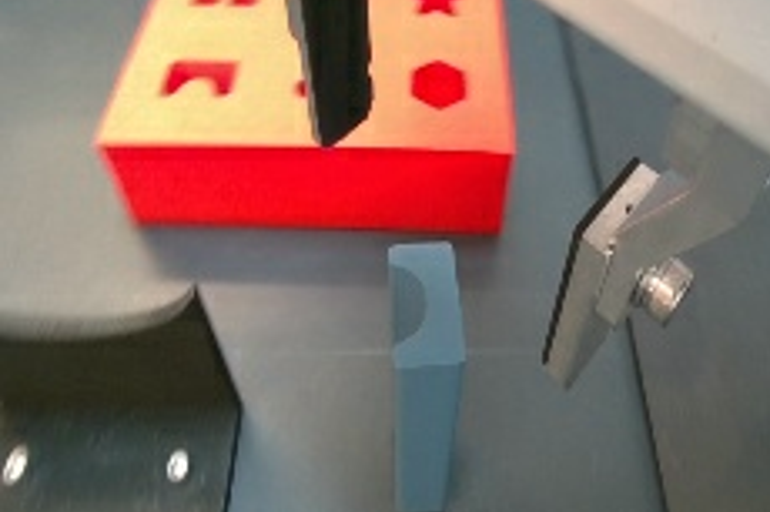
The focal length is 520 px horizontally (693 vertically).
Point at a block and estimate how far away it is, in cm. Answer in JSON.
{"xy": [430, 356], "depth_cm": 16.6}
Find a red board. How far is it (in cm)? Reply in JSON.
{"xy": [205, 122], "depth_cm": 28.9}
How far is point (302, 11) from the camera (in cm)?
12.2
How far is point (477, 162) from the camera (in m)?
0.288
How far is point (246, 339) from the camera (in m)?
0.287
